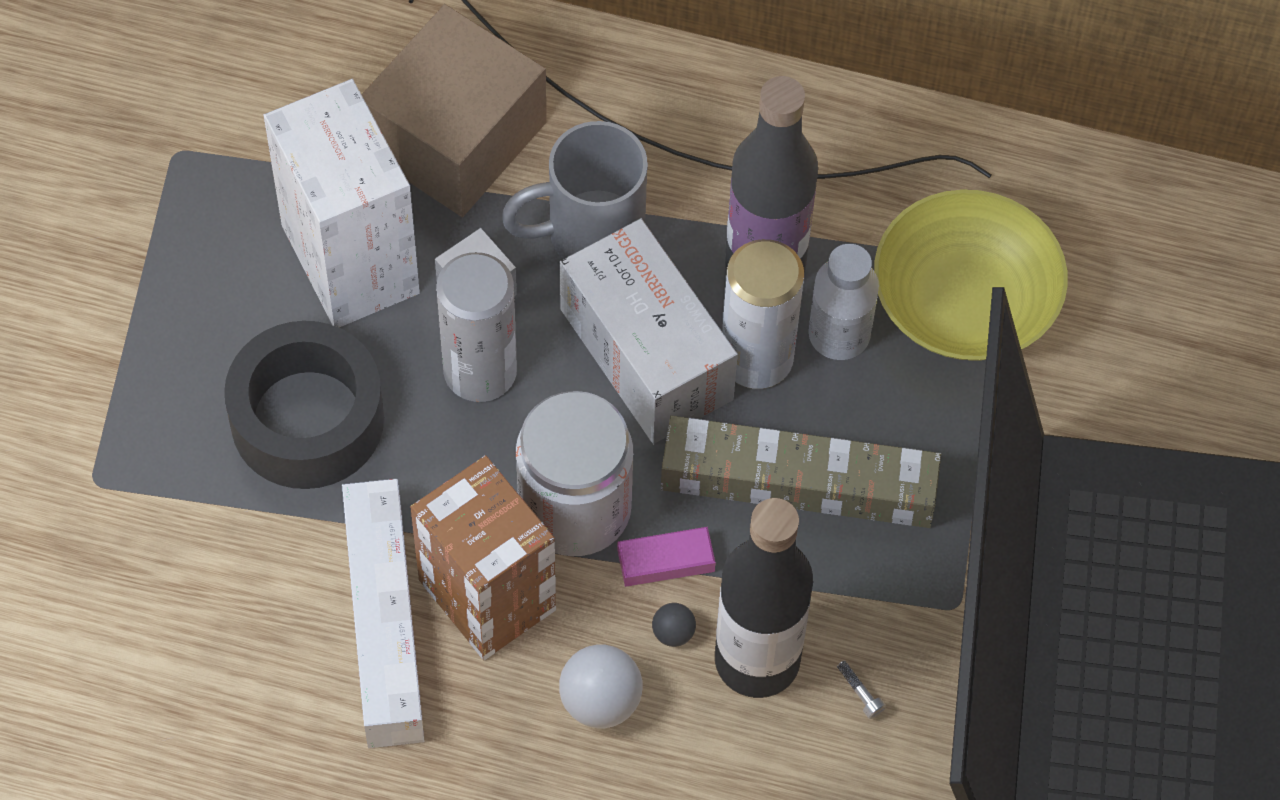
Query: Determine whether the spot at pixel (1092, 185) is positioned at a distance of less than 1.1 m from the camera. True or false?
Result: False
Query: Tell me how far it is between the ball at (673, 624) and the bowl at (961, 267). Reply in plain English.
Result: Somewhere around 0.4 m.
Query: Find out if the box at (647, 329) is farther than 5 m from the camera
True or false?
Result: False
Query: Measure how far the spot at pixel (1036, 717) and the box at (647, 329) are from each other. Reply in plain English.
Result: It comes to 0.4 m.
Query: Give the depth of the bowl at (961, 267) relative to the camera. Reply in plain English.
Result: About 2.4 m.
